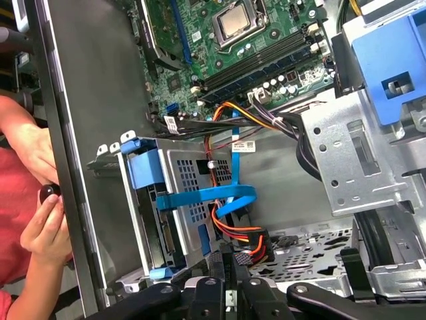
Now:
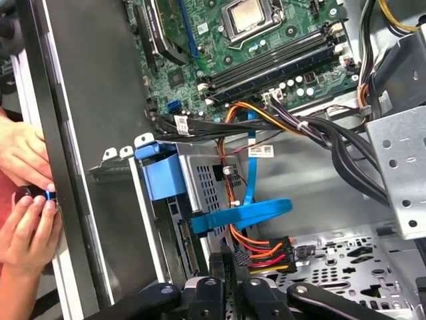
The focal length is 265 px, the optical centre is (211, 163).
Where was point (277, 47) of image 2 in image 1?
[261, 49]
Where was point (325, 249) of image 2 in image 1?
[308, 239]
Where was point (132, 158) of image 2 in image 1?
[119, 153]
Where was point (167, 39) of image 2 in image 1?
[159, 48]
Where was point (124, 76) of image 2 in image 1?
[126, 83]
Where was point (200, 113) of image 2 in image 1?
[194, 114]
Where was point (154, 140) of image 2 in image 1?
[136, 136]
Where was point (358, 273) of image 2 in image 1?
[325, 257]
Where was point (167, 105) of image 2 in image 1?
[166, 107]
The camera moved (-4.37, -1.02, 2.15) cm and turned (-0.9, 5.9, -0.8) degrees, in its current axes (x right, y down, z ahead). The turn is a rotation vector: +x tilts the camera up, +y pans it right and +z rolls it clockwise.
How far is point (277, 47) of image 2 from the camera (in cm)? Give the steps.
Match in image 1: (261, 49)
Lens distortion: small
With the camera's turn undone = (261, 49) rotated by (0.9, -5.9, 0.8) degrees = (235, 46)
Parallax in x = 235 - 277 = -42 px
Pixels from centre = 235 - 211 = 24 px
Depth = (focal length * move right - pixels from centre * move ahead) / parallax = (265 * (-4.37) - 24 * 2.15) / (-42) = (-1158.05 - 51.6) / (-42) = -1209.65 / (-42) = 28.8 cm
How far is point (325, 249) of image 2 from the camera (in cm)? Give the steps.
Match in image 1: (308, 239)
Lens distortion: small
With the camera's turn undone = (308, 239) rotated by (0.9, -5.9, 0.8) degrees = (277, 233)
Parallax in x = 277 - 325 = -48 px
Pixels from centre = 277 - 211 = 66 px
Depth = (focal length * move right - pixels from centre * move ahead) / parallax = (265 * (-4.37) - 66 * 2.15) / (-48) = (-1158.05 - 141.9) / (-48) = -1299.95 / (-48) = 27.1 cm
